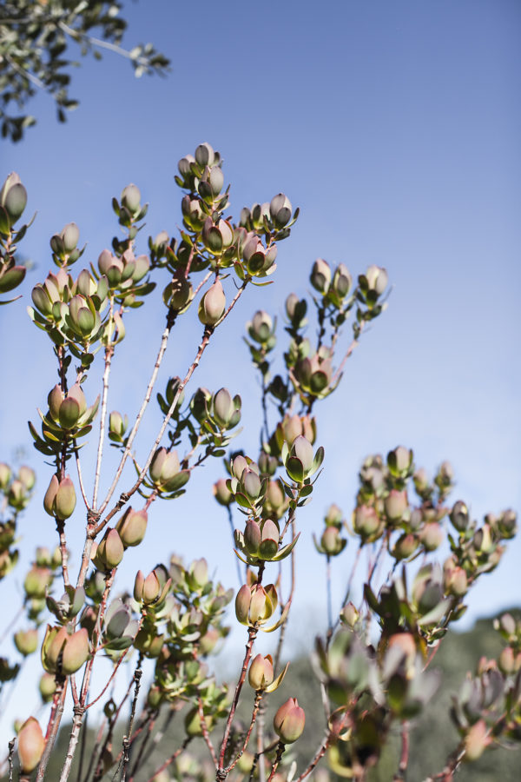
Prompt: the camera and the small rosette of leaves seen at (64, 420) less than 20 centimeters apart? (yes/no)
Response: no

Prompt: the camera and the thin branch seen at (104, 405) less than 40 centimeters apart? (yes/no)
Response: no

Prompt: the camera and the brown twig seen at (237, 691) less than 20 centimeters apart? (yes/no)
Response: no

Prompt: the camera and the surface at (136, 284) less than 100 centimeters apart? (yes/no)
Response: yes

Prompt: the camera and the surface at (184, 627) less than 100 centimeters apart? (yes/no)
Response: yes

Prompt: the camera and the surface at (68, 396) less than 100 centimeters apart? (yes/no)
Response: yes

